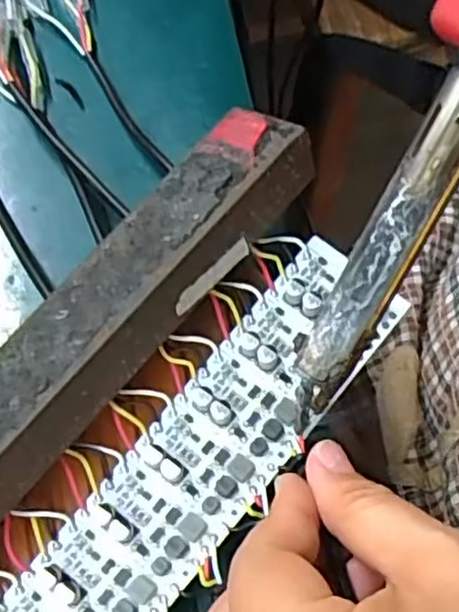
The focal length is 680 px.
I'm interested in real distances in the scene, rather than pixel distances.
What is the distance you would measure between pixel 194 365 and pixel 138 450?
0.033 meters

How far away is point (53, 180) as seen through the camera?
0.932 feet

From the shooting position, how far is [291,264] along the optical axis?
0.238 meters

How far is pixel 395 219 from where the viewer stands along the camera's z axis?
0.176 m

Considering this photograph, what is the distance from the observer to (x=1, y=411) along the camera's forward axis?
0.635 ft

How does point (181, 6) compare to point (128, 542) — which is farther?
point (181, 6)

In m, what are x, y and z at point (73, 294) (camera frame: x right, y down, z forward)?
(-0.046, -0.002, 0.214)

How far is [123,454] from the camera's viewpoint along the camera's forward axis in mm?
212

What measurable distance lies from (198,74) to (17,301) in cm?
12.0

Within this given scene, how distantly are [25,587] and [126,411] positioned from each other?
2.40 inches

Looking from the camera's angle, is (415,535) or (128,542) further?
(128,542)

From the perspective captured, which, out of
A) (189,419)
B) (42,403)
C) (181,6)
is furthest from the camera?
(181,6)

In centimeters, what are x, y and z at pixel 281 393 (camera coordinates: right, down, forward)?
(1.7, 2.9, 21.9)

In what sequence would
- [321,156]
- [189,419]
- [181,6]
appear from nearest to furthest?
1. [189,419]
2. [181,6]
3. [321,156]

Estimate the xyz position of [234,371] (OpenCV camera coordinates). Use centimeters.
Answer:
(0.2, 2.2, 22.3)

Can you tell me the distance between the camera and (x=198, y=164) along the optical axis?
0.232 meters

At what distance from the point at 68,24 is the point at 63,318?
0.163 meters

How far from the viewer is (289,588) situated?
5.25 inches

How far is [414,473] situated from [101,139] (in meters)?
0.186

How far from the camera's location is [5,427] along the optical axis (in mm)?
190

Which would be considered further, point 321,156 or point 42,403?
point 321,156

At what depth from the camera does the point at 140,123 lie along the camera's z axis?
0.301 metres

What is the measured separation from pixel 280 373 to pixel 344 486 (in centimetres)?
5.5
